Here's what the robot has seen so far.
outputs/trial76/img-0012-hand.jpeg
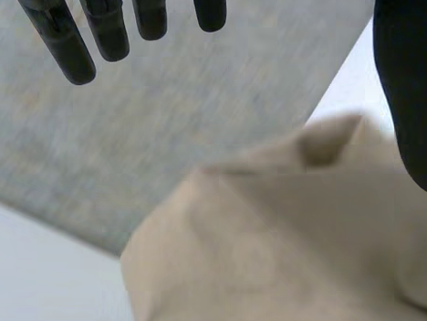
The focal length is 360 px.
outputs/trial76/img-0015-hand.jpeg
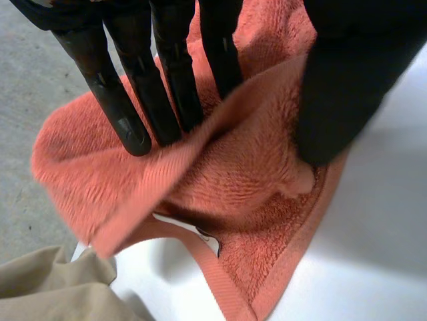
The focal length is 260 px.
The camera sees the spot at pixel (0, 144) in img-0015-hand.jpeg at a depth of 0.531 m.
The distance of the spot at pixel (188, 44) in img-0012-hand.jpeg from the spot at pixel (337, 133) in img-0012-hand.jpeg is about 0.372 m.
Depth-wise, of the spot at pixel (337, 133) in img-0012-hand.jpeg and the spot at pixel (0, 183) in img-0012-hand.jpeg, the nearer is the spot at pixel (337, 133) in img-0012-hand.jpeg.
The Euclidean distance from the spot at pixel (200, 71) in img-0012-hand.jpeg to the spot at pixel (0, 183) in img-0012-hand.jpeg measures 0.371 m.
